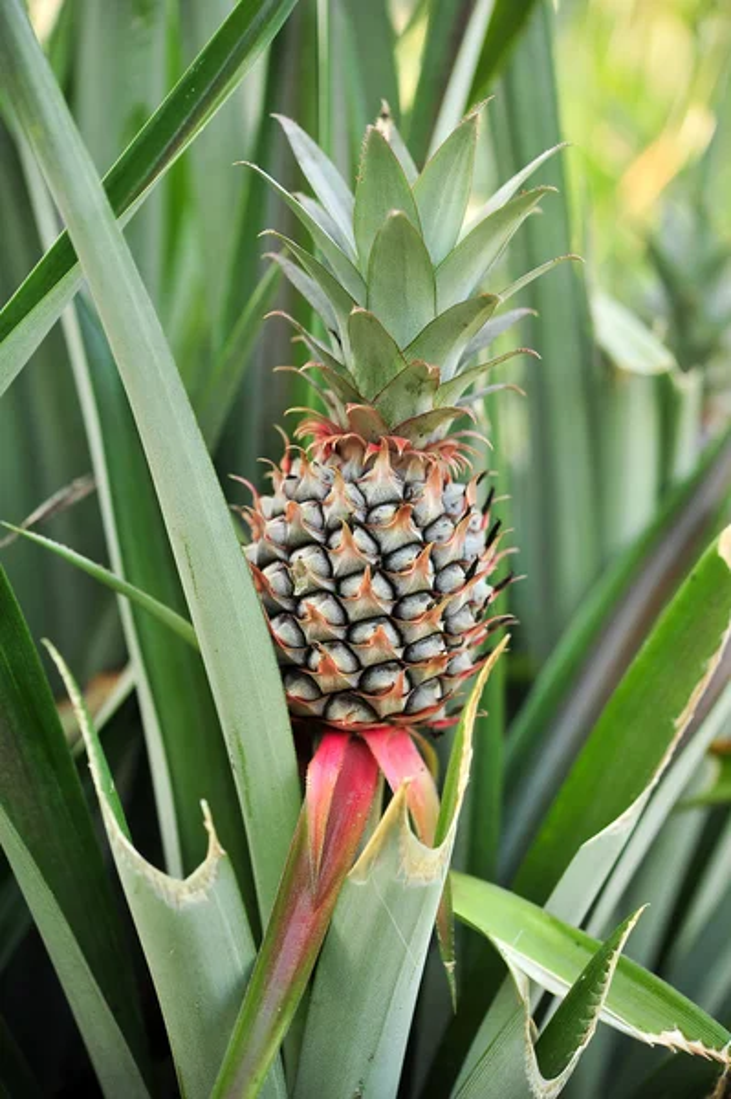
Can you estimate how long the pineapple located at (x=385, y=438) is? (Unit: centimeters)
26 cm
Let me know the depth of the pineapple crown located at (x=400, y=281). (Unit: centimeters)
59 cm
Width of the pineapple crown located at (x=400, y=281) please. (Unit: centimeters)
14 cm
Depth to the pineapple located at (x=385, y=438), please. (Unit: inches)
23 in
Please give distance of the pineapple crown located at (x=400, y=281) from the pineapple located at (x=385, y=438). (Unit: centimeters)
6 cm
